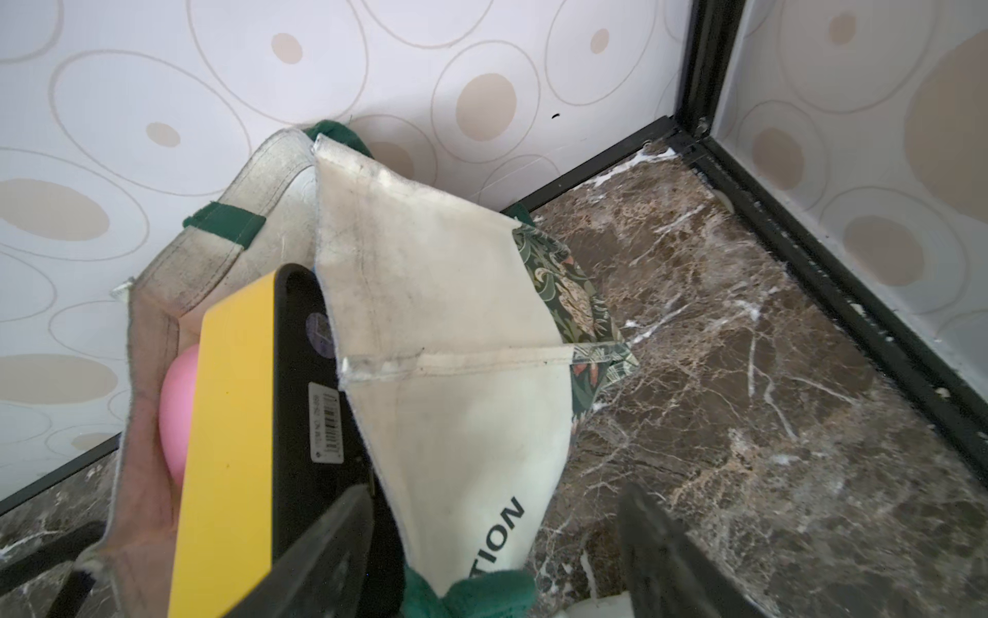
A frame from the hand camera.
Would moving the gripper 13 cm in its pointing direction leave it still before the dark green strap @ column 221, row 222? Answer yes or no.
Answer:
Yes.
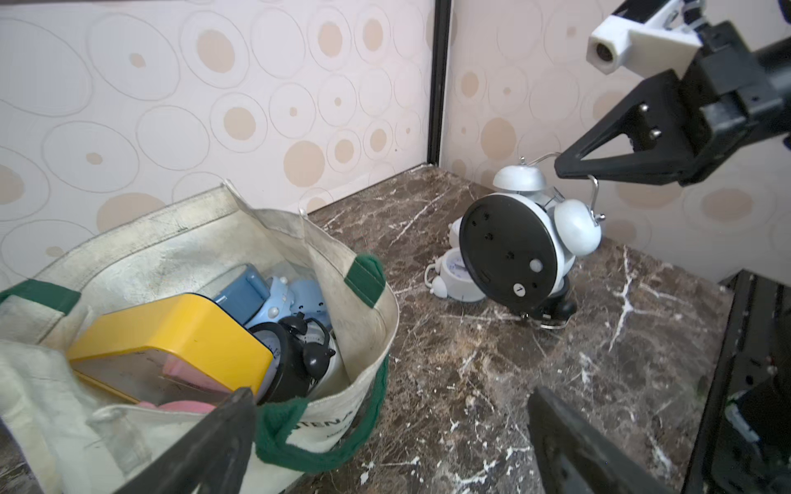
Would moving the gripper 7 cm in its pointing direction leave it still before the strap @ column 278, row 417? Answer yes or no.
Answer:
No.
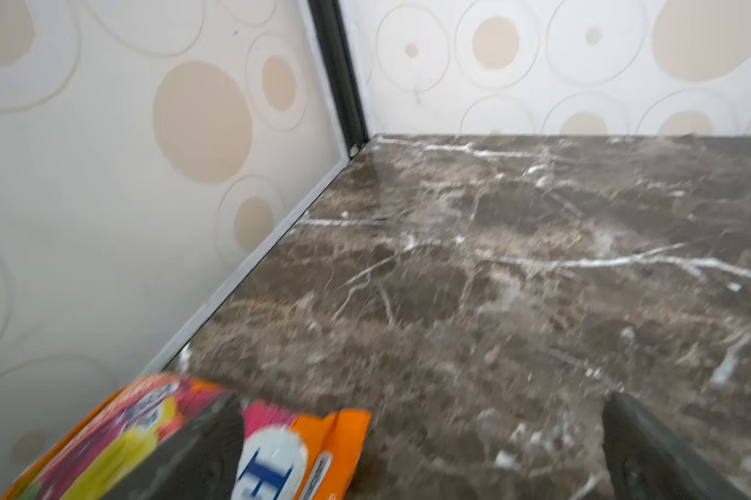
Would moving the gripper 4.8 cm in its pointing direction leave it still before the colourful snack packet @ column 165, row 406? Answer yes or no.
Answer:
Yes.
